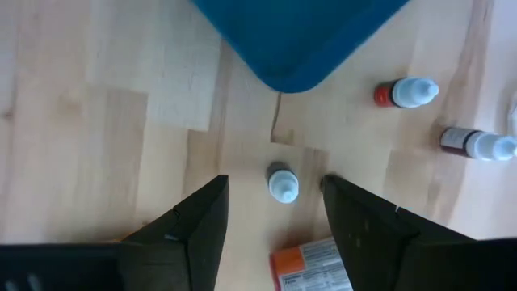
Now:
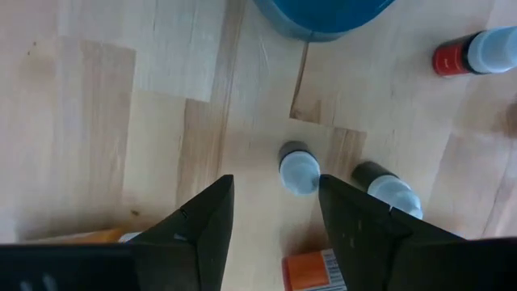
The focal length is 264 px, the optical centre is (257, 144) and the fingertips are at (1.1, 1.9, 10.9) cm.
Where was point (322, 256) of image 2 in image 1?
[300, 249]
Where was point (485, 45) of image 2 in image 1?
[400, 90]
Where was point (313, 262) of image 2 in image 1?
[293, 254]
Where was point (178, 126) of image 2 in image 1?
[182, 151]
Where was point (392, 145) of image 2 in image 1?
[349, 159]
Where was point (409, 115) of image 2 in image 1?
[360, 136]
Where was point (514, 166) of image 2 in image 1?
[439, 171]
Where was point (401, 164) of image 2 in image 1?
[357, 174]
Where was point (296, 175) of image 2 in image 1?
[281, 187]
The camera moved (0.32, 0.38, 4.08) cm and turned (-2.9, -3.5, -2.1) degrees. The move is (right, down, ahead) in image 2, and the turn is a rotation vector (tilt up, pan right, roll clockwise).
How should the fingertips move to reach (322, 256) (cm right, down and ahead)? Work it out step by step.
In image 1: (300, 249)
Lens distortion: small
With the camera's turn undone = (300, 249) rotated by (2.9, 3.5, 2.1) degrees = (312, 237)
Parallax in y = 237 - 256 = -19 px
Pixels from centre = 237 - 144 = 93 px
Depth = (focal length * move down - pixels from centre * move ahead) / parallax = (264 * 0.38 - 93 * 4.08) / (-19) = (100.32 - 379.44) / (-19) = -279.12 / (-19) = 14.7 cm
Right of the camera = (x - centre x) * depth / focal length = (322 - 257) * 14.7 / 264 = 3.6 cm
Down from the camera = (y - centre y) * depth / focal length = (256 - 144) * 14.7 / 264 = 6.2 cm
From the fingertips = (right, down, depth) - fingertips = (3.6, 6.2, 14.7) - (1.1, 1.9, 10.9) = (2.5, 4.3, 3.8) cm
Is that point where the fingertips would close? no
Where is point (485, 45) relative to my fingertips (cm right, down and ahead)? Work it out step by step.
In image 1: (400, 90)
Lens distortion: small
With the camera's turn undone = (400, 90) rotated by (2.9, 3.5, 2.1) degrees = (426, 80)
Parallax in x = 426 - 485 = -59 px
Pixels from centre = 426 - 257 = 169 px
Depth = (focal length * move right - pixels from centre * move ahead) / parallax = (264 * 0.32 - 169 * 4.08) / (-59) = (84.48 - 689.52) / (-59) = -605.04 / (-59) = 10.3 cm
Right of the camera = (x - centre x) * depth / focal length = (485 - 257) * 10.3 / 264 = 8.9 cm
Down from the camera = (y - centre y) * depth / focal length = (45 - 144) * 10.3 / 264 = -3.9 cm
From the fingertips = (right, down, depth) - fingertips = (8.9, -3.9, 10.3) - (1.1, 1.9, 10.9) = (7.8, -5.8, -0.6) cm
Is that point where the fingertips would close? no
